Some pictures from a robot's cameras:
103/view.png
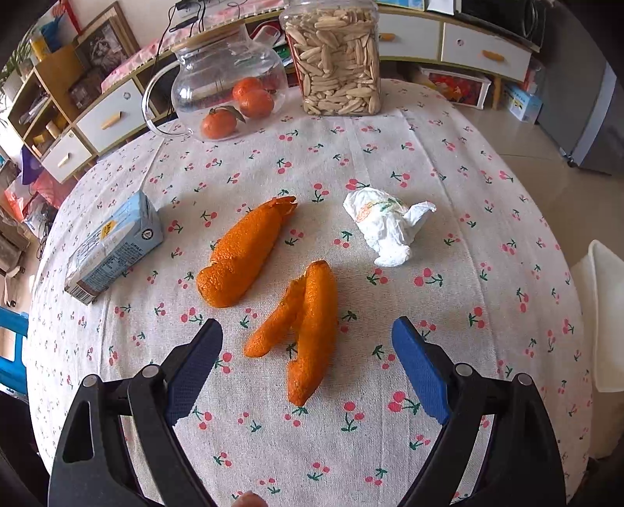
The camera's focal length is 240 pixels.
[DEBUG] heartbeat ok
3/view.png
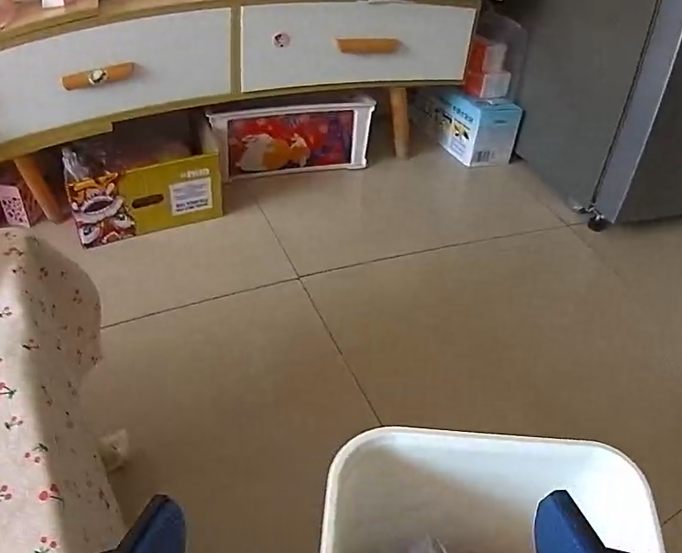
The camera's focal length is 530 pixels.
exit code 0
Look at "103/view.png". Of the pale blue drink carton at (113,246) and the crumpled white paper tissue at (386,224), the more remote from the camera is the pale blue drink carton.
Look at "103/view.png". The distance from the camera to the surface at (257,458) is 10.3 cm.
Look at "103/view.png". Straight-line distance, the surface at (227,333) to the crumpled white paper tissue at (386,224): 11.6 cm.
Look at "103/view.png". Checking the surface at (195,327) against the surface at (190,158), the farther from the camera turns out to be the surface at (190,158).
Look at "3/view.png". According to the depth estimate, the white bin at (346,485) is 31.5 cm from the camera.
